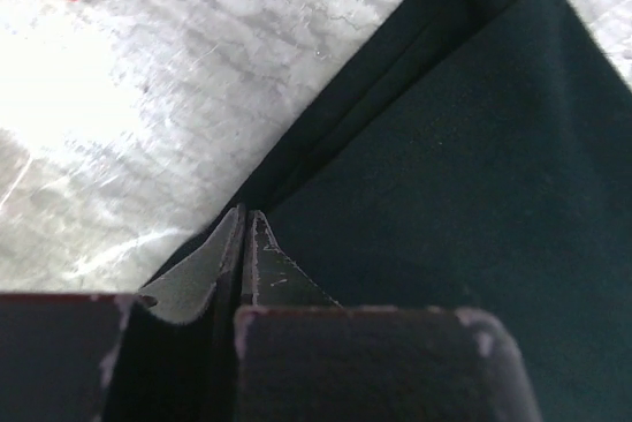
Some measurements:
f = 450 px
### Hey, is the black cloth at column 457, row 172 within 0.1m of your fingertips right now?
yes

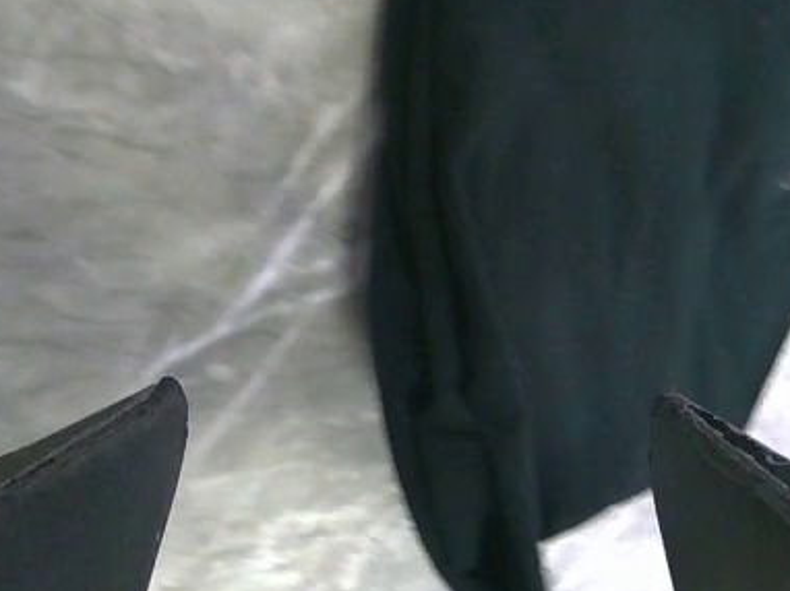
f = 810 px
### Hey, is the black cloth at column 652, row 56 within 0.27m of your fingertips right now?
yes

